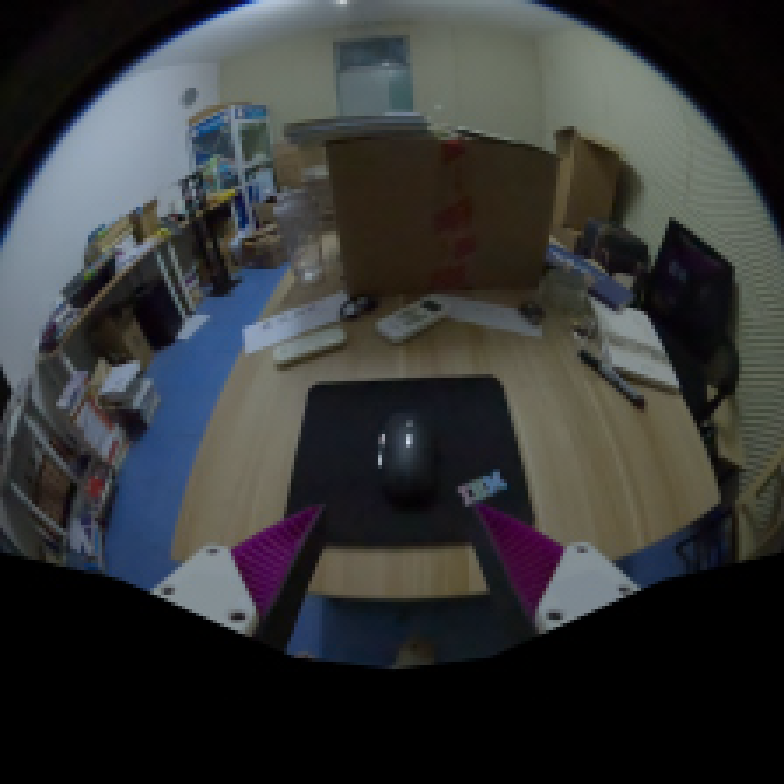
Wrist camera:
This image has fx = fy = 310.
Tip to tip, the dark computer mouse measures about 9.4 cm.
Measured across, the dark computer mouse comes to 5.5 cm.
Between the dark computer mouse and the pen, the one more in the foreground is the dark computer mouse.
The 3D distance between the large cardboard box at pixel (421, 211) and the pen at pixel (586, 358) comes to 36.1 cm.
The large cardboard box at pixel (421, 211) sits 44.5 cm from the camera.
